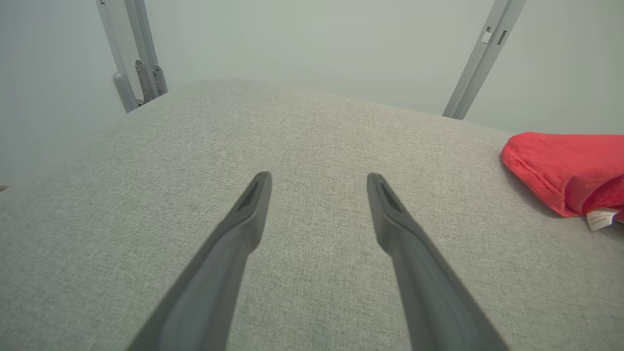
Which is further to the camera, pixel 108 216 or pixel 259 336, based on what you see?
pixel 108 216

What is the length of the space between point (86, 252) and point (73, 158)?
14.0cm

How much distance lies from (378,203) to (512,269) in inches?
7.32

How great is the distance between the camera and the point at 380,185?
97 millimetres

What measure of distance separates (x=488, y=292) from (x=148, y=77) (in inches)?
41.01

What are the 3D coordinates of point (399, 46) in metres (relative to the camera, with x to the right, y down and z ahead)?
(0.245, -0.331, 0.645)

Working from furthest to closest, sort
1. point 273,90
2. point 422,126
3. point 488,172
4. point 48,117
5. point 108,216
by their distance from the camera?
1. point 48,117
2. point 273,90
3. point 422,126
4. point 488,172
5. point 108,216

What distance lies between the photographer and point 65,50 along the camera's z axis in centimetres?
53.9

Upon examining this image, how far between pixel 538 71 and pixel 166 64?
1.127m

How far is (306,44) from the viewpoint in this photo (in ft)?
2.252

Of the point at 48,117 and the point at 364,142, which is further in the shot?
the point at 48,117

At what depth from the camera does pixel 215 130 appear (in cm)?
30.1

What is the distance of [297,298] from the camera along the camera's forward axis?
165 millimetres

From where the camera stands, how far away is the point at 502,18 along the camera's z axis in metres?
0.566

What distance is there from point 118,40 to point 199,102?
585 mm

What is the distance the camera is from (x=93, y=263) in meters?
0.168

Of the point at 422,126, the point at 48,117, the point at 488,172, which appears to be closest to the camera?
the point at 488,172

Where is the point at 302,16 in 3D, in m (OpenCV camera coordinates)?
(-0.020, -0.414, 0.646)

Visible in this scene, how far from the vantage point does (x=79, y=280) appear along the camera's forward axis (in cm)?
15.9

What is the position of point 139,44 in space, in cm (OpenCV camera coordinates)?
(-55.8, -40.5, 76.0)

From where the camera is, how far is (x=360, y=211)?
220mm

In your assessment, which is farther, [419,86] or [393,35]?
[419,86]

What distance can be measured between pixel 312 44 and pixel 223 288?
28.83 inches
